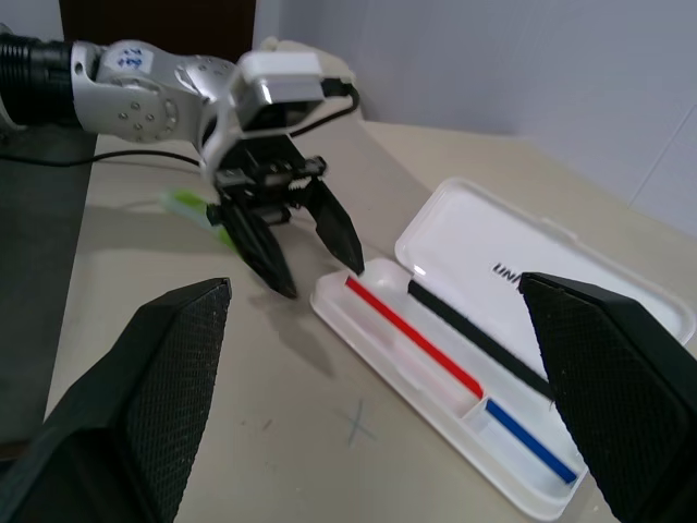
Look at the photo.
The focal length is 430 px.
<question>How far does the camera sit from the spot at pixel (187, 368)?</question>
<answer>7.5 centimetres or so.</answer>
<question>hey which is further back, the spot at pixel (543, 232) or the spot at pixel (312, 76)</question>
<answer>Farther: the spot at pixel (543, 232)</answer>
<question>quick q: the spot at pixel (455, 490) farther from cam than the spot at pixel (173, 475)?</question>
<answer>Yep.</answer>
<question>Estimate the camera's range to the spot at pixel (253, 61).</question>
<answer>Roughly 21.8 centimetres.</answer>
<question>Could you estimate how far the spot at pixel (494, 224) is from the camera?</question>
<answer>Approximately 33.3 centimetres.</answer>
